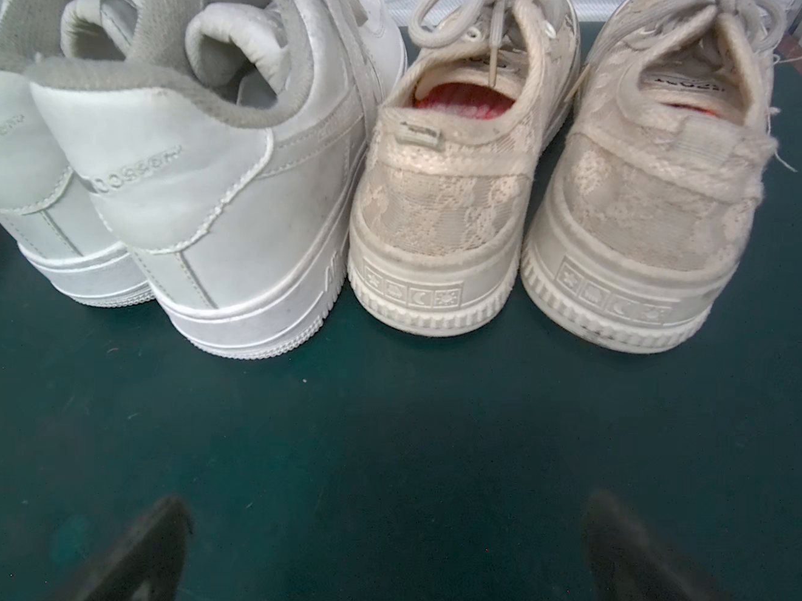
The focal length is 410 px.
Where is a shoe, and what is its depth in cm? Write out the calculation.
Location: (461, 221)
Edge pixels: (382, 107), (539, 156)
Size in pixels = √((539 - 382)² + (156 - 107)²) = 164 px
Physical size ≈ 6.4 cm
Distance = focal length × physical size / size in pixels = 410 × 6.4 / 164 = 16.0 cm
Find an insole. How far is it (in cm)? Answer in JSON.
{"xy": [461, 99], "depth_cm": 17.7}
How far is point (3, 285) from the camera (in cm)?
22.7
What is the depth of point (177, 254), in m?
0.14
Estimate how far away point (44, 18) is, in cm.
17.5
